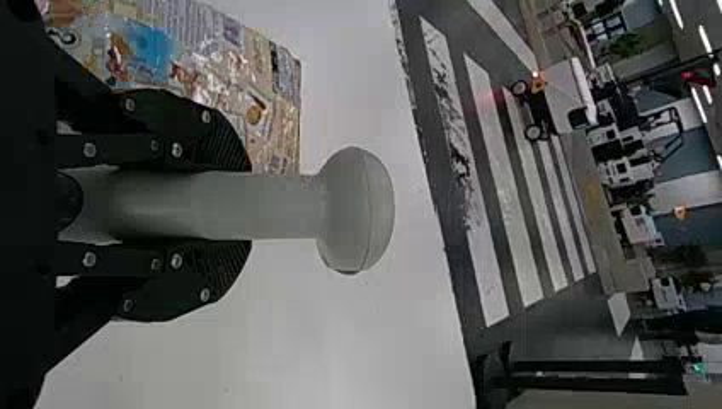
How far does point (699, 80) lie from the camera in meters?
4.940

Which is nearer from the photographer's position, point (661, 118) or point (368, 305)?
point (368, 305)

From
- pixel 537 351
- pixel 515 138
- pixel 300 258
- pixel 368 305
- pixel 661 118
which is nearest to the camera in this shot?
pixel 300 258

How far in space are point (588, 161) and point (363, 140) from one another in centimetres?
807.3

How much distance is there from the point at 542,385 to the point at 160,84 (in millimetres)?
2243

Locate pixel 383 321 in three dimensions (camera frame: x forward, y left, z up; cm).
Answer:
(43.7, -2.0, -14.0)

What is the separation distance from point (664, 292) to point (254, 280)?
13612mm

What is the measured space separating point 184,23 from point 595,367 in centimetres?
261.1

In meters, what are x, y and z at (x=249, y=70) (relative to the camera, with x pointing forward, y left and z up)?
(0.300, 0.096, 0.108)

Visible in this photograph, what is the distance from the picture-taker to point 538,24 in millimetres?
6323

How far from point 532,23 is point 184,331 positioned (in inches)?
292.10

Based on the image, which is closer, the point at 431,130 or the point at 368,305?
the point at 368,305

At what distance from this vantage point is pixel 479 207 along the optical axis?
2688 millimetres

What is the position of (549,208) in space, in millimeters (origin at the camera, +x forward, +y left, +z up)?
(4232, -2093, -67)

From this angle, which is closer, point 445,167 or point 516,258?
point 445,167

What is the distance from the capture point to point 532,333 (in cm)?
286.2

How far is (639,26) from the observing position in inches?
464.08

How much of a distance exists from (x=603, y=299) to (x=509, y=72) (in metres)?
3.540

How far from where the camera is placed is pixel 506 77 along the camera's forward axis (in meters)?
4.271

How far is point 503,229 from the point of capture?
2934mm

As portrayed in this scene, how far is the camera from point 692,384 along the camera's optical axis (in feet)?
7.055

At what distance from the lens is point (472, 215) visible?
2.564m

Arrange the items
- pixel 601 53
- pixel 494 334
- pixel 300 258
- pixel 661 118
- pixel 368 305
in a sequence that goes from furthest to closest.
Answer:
1. pixel 601 53
2. pixel 661 118
3. pixel 494 334
4. pixel 368 305
5. pixel 300 258
